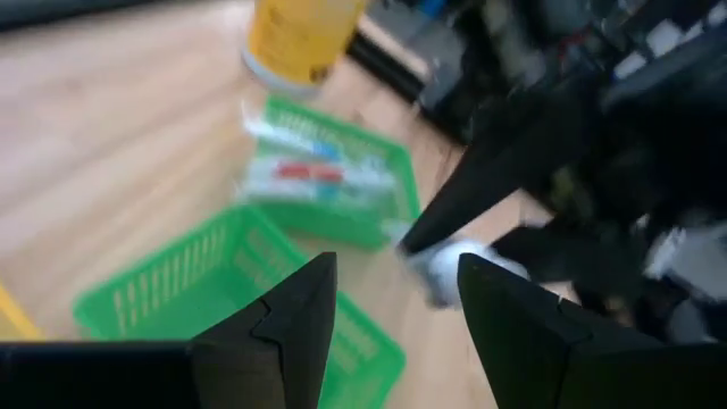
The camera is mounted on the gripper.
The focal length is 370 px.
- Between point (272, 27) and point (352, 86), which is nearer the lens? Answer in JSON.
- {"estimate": "point (272, 27)"}
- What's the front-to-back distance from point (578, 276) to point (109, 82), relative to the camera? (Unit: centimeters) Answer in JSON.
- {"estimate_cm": 16.7}
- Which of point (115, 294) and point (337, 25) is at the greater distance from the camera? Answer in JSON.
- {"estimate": "point (337, 25)"}
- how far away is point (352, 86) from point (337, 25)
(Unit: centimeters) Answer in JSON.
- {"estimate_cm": 13.9}
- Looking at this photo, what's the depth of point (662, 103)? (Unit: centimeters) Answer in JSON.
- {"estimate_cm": 13.7}
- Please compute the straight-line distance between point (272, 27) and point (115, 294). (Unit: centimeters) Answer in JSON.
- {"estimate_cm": 30.8}
